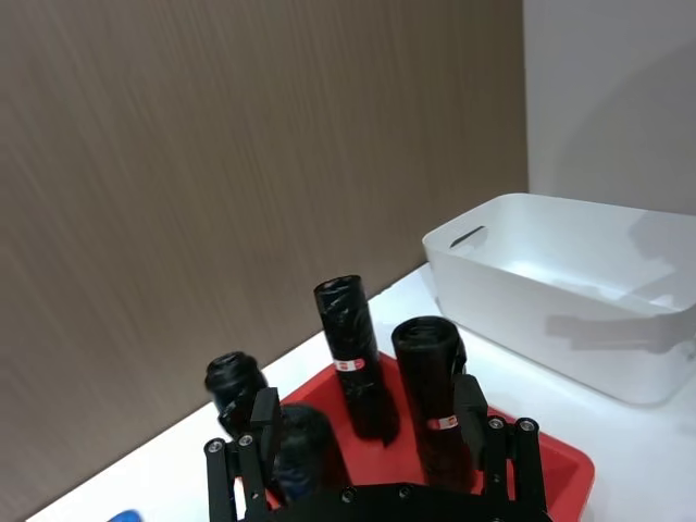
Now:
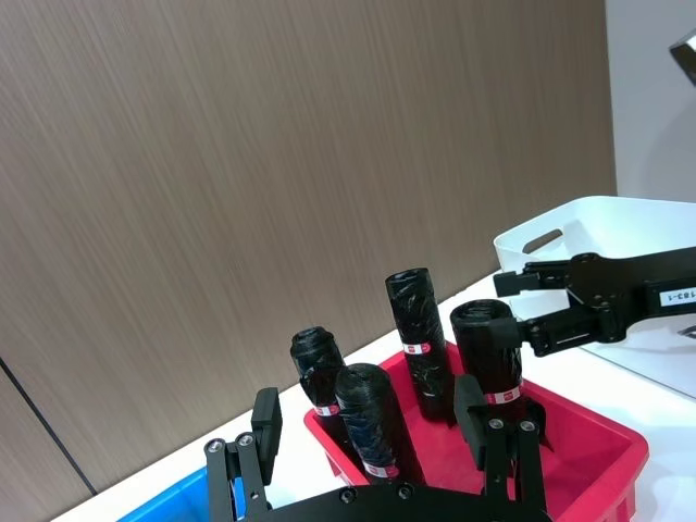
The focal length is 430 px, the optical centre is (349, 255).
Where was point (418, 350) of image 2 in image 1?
[351, 367]
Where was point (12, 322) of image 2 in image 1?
out of view
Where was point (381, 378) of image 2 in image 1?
[320, 425]
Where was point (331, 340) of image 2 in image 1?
[254, 368]
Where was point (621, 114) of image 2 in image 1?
[535, 112]
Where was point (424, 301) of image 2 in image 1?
[357, 314]
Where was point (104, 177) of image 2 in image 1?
out of view
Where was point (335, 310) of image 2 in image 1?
[253, 317]
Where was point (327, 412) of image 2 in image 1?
hidden
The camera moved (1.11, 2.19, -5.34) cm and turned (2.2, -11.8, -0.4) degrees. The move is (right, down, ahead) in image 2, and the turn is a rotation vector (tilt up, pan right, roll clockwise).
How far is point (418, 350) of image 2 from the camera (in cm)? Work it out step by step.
Same point in image 1: (351, 367)
Lens distortion: small
With the camera's turn undone = (351, 367) rotated by (-2.2, 11.8, 0.4) degrees = (441, 388)
Shift in y = 388 − 350 = 38 px
Pixels from centre = 388 − 255 = 133 px
Depth = (focal length × move down − pixels from centre × move ahead) / shift = (430 × 2.19 − 133 × (-5.34)) / 38 = (941.7 − (-710.22)) / 38 = 1651.92 / 38 = 43.5 cm
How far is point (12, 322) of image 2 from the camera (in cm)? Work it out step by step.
Same point in image 1: out of view, so can't triangulate
Estimated depth ≈ 44.5 cm
